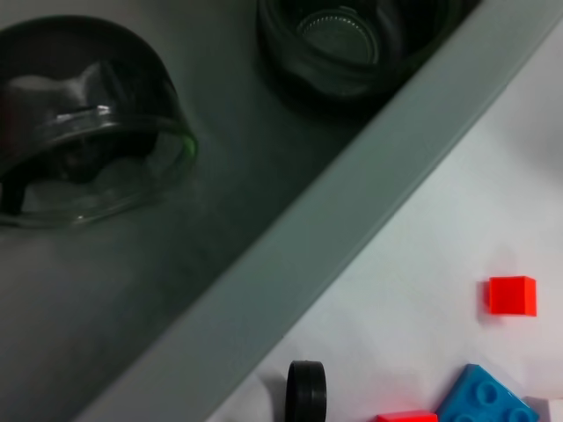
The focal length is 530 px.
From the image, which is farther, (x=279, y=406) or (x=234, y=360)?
(x=279, y=406)

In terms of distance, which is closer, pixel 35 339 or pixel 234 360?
pixel 234 360

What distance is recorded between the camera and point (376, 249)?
0.233 metres

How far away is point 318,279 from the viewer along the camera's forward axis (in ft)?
0.222

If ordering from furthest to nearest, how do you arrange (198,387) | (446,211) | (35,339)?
(446,211)
(35,339)
(198,387)

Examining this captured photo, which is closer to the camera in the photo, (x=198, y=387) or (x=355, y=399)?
(x=198, y=387)

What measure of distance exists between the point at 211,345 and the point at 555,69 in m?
0.259

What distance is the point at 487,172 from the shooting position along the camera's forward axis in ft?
0.807

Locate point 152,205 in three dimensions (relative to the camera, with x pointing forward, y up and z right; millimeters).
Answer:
(223, 4, -51)

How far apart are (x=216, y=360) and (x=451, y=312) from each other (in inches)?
7.31

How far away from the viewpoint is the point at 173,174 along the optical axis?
0.222 meters

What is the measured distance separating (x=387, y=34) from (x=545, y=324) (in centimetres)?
14.3

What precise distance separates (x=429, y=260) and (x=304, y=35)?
0.375ft

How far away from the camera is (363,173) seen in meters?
0.071

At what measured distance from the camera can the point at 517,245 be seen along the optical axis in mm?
239

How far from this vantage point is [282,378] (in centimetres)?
21.7

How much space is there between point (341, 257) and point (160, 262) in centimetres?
16.0

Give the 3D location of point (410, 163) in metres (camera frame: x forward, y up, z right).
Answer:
(0.072, 0.007, 0.018)

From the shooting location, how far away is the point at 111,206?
21.5 cm

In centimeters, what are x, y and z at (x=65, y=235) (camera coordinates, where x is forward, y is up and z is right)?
(21.7, -0.8, -8.5)

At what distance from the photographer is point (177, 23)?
0.243 m

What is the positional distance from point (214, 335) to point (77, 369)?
0.535 feet

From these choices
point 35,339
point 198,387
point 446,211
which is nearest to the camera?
point 198,387
